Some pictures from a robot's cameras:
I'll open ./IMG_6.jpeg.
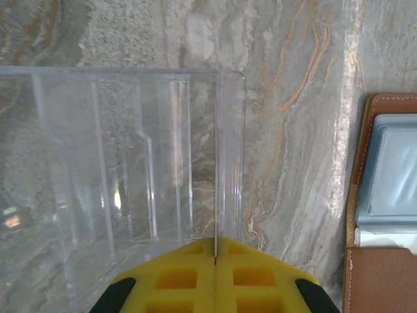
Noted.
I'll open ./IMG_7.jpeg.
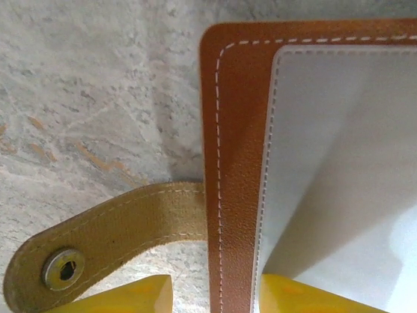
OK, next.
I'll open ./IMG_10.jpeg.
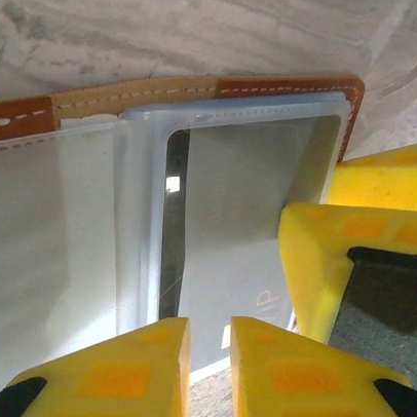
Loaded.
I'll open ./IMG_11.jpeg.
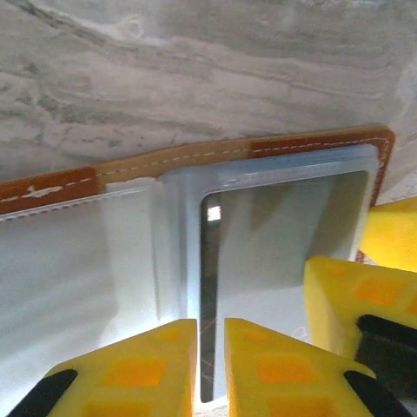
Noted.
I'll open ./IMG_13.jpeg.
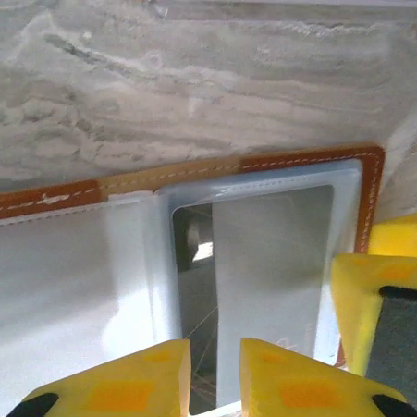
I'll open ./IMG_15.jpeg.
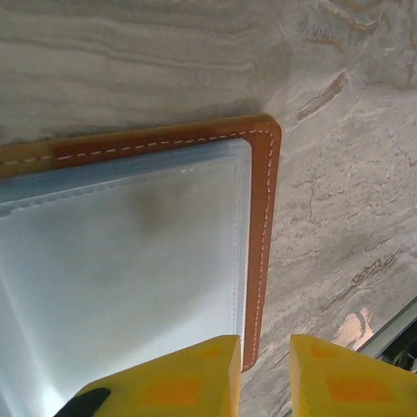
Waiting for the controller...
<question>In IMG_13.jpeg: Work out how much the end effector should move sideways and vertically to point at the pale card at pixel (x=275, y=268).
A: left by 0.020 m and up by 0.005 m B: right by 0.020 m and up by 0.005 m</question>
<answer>B</answer>
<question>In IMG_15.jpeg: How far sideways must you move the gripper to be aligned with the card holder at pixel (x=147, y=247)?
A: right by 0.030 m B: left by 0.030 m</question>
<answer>B</answer>
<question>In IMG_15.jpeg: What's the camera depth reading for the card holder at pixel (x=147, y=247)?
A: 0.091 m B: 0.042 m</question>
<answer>A</answer>
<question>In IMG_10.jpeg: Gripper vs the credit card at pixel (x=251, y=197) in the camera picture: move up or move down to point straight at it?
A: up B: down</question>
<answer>A</answer>
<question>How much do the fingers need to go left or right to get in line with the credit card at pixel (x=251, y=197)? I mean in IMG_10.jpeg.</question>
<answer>Right by 0.011 m.</answer>
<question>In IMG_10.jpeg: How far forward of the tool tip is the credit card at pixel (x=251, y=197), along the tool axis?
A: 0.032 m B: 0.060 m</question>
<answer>A</answer>
